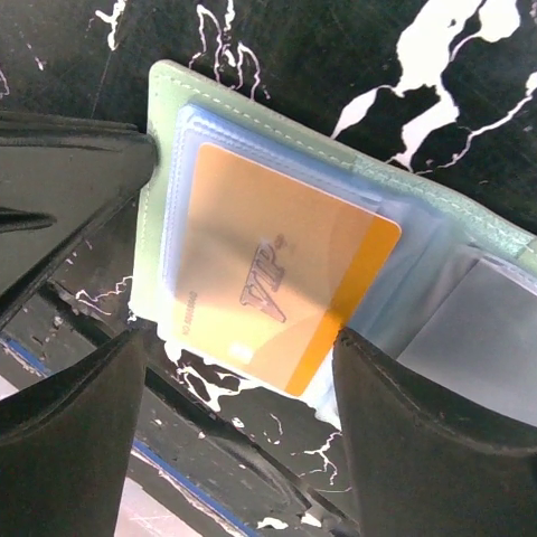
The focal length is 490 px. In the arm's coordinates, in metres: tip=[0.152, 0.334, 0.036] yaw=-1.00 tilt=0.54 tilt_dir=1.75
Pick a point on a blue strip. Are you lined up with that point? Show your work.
Blue strip: at (145, 452)
Spot straight below the gripper: (256, 310)
Error right in the picture: about -0.079 m
Error up in the picture: about -0.166 m
Picture right, in the arm's axes = (cos(yaw), sin(yaw)) = (cos(-1.00), sin(-1.00)) = (0.540, -0.841)
Picture up, in the arm's axes = (-sin(yaw), cos(yaw)) = (0.841, 0.540)
Move = error right * picture right + error up * picture up = -0.079 * (0.540, -0.841) + (-0.166) * (0.841, 0.540) = (-0.182, -0.023) m
New position = tip + move = (0.152, 0.334) + (-0.182, -0.023) = (-0.030, 0.311) m
Distance to move = sqrt((-0.182)^2 + (-0.023)^2) = 0.183 m
Lined up (within 0.02 m)? 0.183 >= 0.02, so no
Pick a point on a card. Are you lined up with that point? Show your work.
Card: at (286, 248)
Spot straight below the gripper: (256, 310)
Error right in the picture: about 0.008 m
Error up in the picture: about 0.028 m
Picture right, in the arm's axes = (cos(yaw), sin(yaw)) = (cos(-1.00), sin(-1.00)) = (0.540, -0.841)
Picture up, in the arm's axes = (-sin(yaw), cos(yaw)) = (0.841, 0.540)
Move = error right * picture right + error up * picture up = 0.008 * (0.540, -0.841) + 0.028 * (0.841, 0.540) = (0.028, 0.008) m
New position = tip + move = (0.152, 0.334) + (0.028, 0.008) = (0.180, 0.342) m
Distance to move = sqrt(0.028^2 + 0.008^2) = 0.029 m
Lined up (within 0.02 m)? 0.029 >= 0.02, so no
